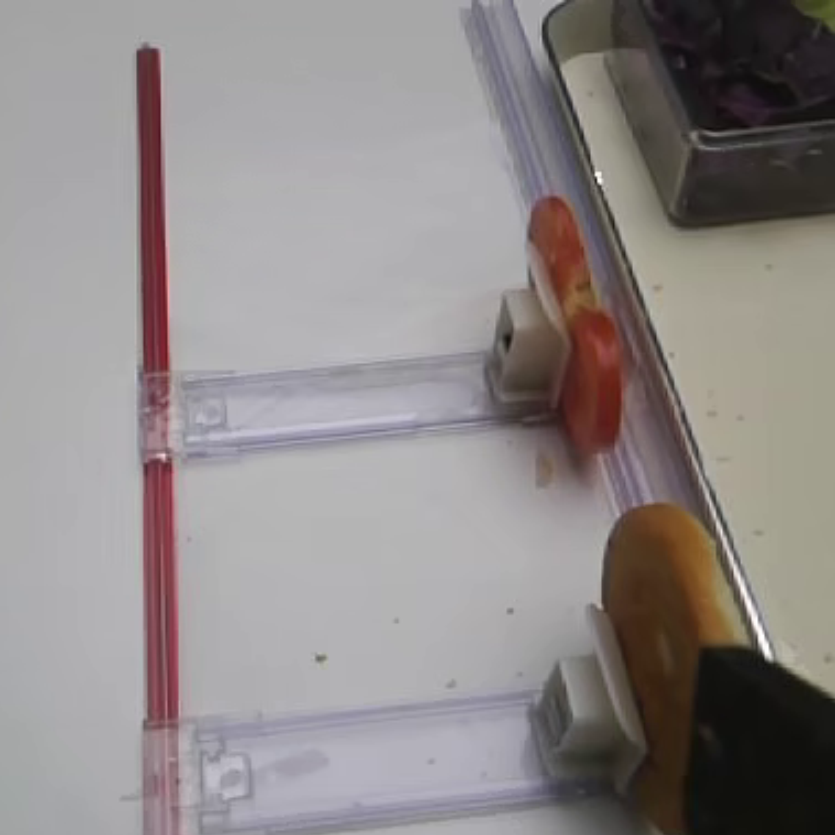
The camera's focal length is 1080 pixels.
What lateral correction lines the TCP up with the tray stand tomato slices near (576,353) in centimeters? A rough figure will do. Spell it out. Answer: nine centimetres right
